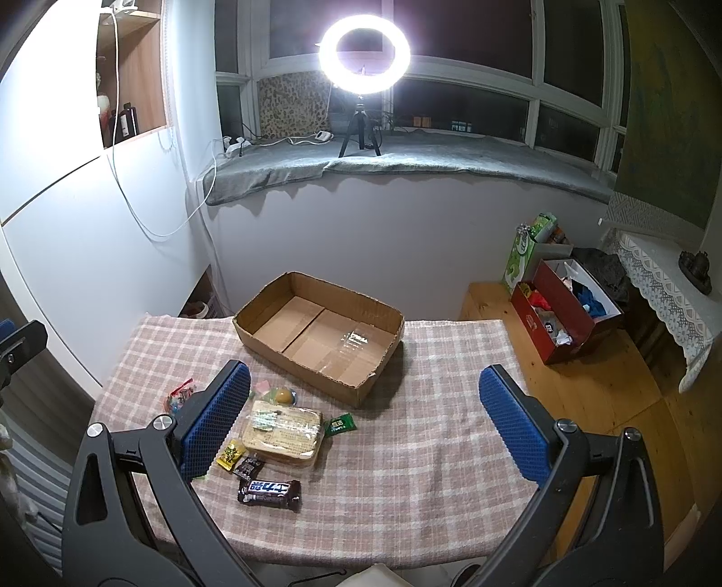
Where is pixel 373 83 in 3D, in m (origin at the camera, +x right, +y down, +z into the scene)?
(0.033, -0.595, 0.666)

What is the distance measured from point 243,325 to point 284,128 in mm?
1149

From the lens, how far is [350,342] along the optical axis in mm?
477

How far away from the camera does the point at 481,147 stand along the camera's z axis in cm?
104.7

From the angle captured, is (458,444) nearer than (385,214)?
Yes

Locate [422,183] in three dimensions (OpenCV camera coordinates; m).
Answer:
(0.176, -0.300, 0.767)

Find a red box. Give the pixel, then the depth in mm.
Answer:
(564, 312), 686 mm

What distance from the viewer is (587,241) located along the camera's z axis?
876 mm

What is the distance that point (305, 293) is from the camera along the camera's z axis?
55.8 cm

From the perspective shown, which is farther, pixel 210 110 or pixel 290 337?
pixel 210 110

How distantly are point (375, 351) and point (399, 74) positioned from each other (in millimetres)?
768

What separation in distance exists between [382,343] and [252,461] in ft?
0.95

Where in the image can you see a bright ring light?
(364, 48)

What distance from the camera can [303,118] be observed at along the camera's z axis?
119.1 centimetres

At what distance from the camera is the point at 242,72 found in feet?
3.34

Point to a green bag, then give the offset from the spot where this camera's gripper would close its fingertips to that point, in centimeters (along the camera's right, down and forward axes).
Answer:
(526, 253), offset (55.0, -14.3, 69.0)

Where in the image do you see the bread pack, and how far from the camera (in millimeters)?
[284,431], 322 millimeters

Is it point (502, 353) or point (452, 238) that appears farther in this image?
point (452, 238)

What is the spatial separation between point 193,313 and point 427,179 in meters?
0.91

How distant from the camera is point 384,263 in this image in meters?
0.94

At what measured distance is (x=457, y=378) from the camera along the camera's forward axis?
0.42m
